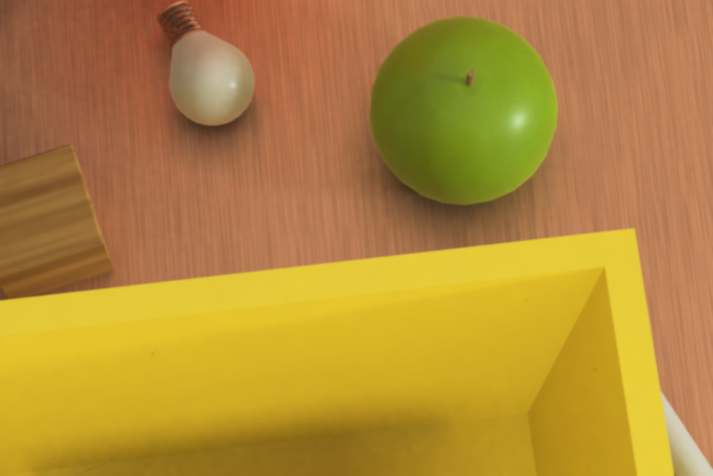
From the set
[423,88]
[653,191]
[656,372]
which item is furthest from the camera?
[653,191]

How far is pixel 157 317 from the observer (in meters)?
0.56

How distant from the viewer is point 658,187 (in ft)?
2.63

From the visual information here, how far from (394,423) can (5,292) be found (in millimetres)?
146

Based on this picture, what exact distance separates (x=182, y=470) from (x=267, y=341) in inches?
6.97

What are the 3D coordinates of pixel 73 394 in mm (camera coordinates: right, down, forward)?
(-85, 47, 644)

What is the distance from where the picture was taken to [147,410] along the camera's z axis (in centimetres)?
68.3

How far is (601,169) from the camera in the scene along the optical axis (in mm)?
803

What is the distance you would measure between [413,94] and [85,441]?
16.4 cm

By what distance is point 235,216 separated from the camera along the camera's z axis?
796 millimetres

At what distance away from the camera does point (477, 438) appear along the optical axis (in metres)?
0.77

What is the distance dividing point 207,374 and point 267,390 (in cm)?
4.0

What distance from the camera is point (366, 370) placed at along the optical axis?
663 mm

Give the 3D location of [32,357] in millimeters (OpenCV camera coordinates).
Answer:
(-88, 32, 588)

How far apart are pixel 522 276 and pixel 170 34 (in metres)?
0.27

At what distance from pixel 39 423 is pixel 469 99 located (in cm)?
18.6

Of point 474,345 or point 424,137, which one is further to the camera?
point 424,137

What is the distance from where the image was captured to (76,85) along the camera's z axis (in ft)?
2.65

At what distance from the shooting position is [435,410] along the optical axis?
0.75 metres

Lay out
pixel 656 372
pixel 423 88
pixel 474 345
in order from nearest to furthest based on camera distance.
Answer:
pixel 656 372 → pixel 474 345 → pixel 423 88

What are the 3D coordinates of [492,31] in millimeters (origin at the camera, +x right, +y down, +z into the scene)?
(48, -72, 758)

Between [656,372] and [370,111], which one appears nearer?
[656,372]

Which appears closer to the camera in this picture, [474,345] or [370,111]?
[474,345]
